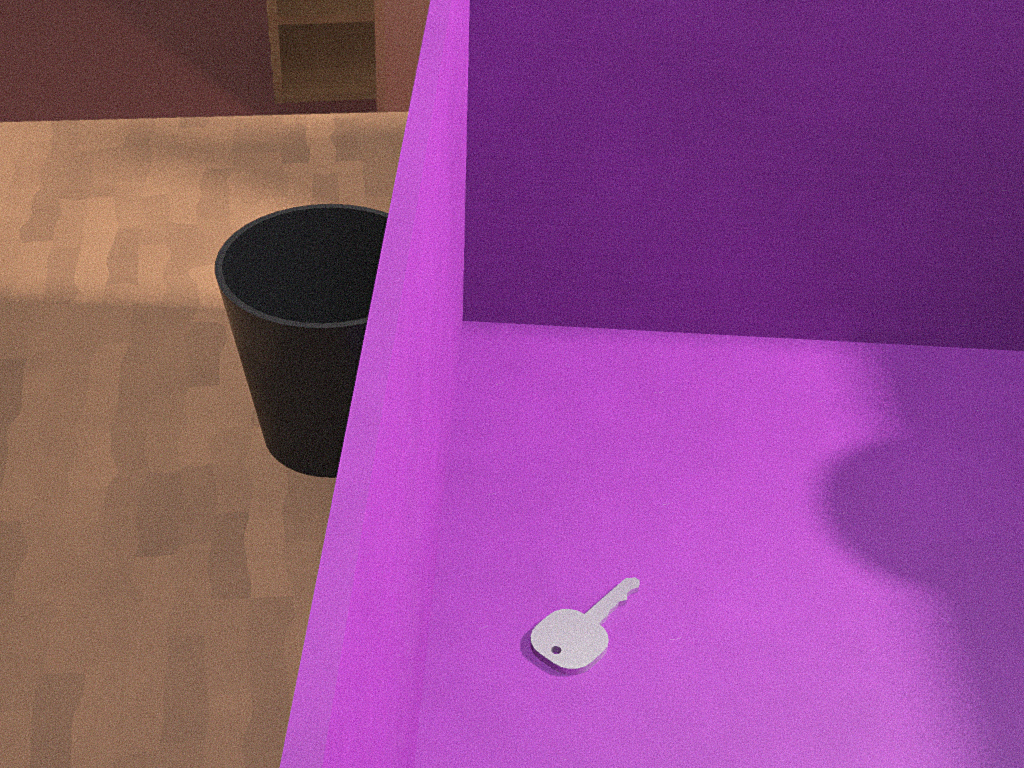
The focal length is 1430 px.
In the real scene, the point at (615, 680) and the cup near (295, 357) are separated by 17.5cm, point to point.
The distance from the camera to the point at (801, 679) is 53.3cm.
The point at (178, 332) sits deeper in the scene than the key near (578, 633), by 14.9cm.
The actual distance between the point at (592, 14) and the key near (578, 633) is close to 25.6cm.
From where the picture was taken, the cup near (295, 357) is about 56.1cm away.
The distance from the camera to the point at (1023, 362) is 69.1cm.
